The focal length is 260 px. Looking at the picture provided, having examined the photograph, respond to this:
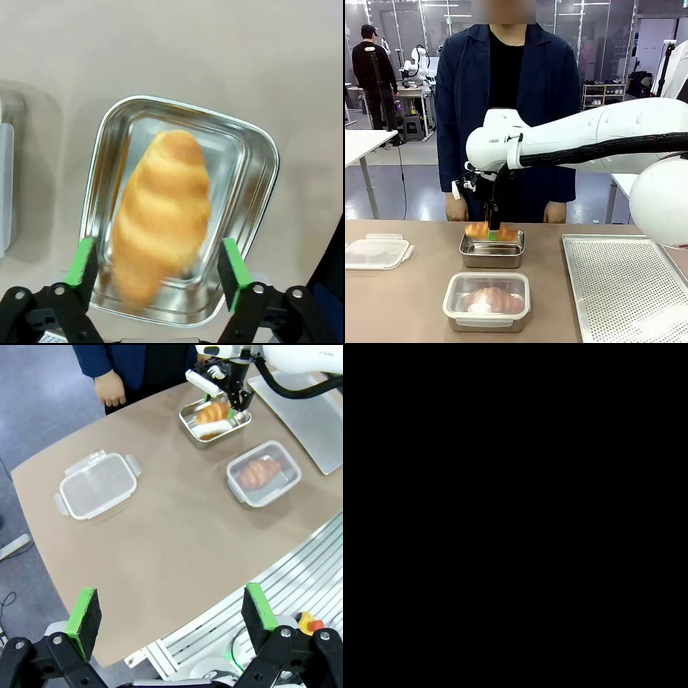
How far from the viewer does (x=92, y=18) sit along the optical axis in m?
0.198

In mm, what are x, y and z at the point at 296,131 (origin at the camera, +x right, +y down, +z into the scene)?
(118, -38, 221)

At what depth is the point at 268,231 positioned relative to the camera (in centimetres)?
24.5

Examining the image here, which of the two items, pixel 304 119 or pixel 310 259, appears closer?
pixel 304 119

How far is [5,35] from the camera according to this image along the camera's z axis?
198 millimetres

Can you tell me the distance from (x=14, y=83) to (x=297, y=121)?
0.273m

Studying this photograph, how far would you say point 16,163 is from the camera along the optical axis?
229 millimetres

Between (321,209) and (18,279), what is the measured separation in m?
0.363

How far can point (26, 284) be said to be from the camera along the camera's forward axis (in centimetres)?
26.5

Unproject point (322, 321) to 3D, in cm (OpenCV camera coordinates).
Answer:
(5.9, 5.6, 7.5)

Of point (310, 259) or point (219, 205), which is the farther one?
point (310, 259)

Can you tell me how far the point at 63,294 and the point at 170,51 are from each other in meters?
0.197

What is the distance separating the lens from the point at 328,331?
0.069 meters

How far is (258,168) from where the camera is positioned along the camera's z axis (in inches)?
7.63

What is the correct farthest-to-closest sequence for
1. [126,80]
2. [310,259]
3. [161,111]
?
[310,259] > [126,80] > [161,111]

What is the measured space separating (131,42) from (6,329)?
220 millimetres

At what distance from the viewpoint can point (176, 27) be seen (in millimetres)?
201

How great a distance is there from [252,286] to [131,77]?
18.5 cm

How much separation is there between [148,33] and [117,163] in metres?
0.117

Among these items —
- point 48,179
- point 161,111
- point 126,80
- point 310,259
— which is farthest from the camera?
point 310,259

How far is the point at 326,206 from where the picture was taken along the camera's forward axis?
0.238 metres

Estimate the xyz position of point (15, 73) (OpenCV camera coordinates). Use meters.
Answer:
(-0.151, -0.098, 0.208)
